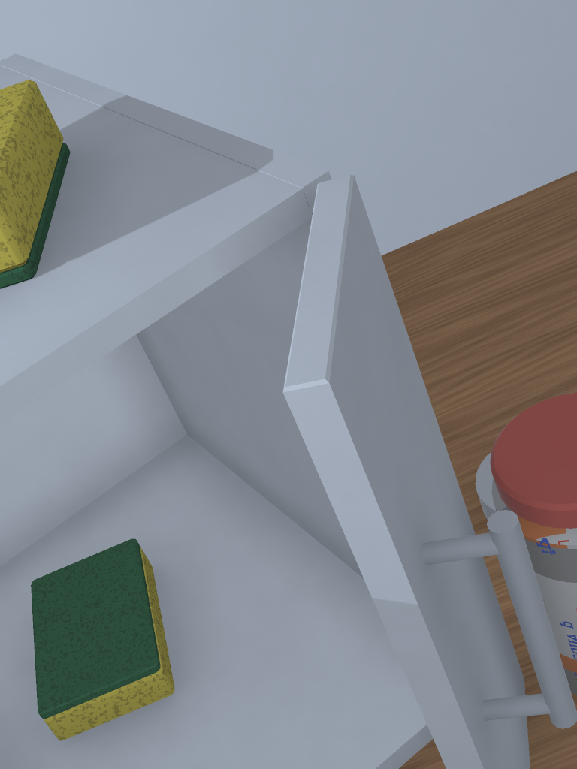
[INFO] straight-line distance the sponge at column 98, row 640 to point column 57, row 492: 15.8 centimeters
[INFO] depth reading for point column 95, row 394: 78.3 centimeters
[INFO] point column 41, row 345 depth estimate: 39.8 centimeters
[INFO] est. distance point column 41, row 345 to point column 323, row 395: 11.6 centimeters
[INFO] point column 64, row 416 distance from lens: 77.6 centimeters
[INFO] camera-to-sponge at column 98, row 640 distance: 66.3 centimeters
